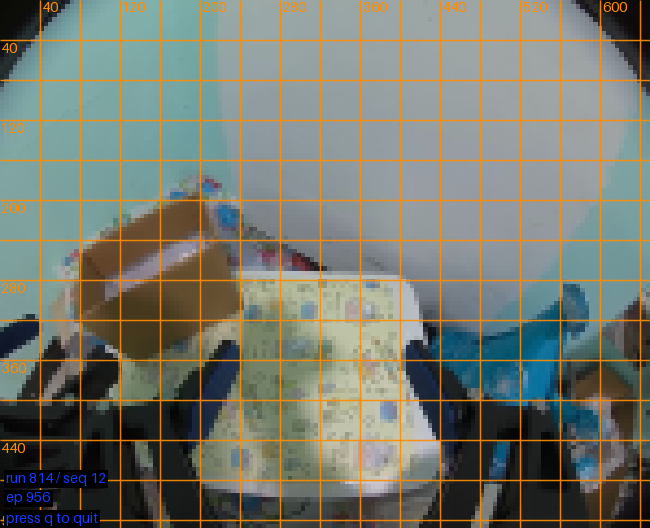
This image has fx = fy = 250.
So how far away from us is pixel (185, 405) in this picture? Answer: Roughly 0.066 meters from the viewpoint.
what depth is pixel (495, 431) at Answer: About 0.051 meters.
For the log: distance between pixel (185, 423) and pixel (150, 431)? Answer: Roughly 0.013 meters in a straight line.
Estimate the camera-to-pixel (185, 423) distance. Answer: Approximately 0.061 meters.
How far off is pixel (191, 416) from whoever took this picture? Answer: It's about 0.064 meters away.
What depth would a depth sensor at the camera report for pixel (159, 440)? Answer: Maybe 0.049 meters.
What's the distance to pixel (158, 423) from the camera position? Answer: The camera is 0.055 meters from pixel (158, 423).
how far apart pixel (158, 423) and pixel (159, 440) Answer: Approximately 0.007 meters.
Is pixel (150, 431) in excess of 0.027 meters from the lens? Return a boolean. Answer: true
